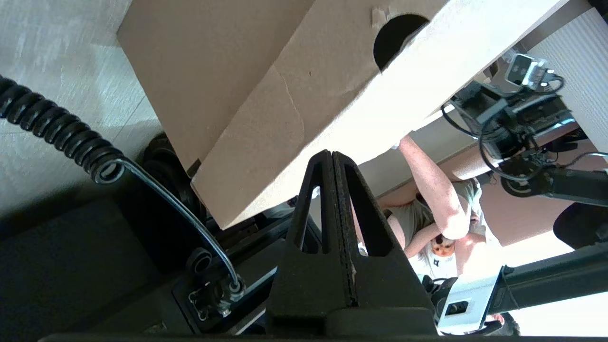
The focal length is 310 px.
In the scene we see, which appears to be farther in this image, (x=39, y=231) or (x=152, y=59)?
(x=39, y=231)

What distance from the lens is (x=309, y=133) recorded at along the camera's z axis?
0.154 m

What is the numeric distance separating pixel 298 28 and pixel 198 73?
0.250 ft

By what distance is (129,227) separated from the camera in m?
0.379

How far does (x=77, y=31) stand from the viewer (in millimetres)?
211

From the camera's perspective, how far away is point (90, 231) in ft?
1.184

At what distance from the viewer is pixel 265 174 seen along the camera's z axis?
17.6 centimetres

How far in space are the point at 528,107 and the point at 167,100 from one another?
539 millimetres

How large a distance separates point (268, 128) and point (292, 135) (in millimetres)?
15

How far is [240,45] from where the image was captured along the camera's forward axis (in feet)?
0.533

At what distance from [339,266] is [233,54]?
0.133m

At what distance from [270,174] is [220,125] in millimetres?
45

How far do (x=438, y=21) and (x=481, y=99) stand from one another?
43.9 cm

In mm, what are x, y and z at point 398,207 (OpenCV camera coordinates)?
(418, 144, 1361)

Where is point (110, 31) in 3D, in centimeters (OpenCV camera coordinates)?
(-14.2, -10.6, 22.5)

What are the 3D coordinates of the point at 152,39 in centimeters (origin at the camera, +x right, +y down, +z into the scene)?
(-10.0, -8.9, 20.2)

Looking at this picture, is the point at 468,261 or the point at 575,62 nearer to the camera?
the point at 575,62

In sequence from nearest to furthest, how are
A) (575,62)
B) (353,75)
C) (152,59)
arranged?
1. (353,75)
2. (152,59)
3. (575,62)

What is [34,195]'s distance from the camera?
1.203ft

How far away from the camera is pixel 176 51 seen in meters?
0.191

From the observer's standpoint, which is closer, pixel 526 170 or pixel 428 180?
pixel 526 170

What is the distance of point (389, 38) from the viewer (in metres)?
0.125

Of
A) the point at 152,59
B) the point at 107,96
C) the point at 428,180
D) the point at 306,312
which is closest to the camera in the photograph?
the point at 306,312
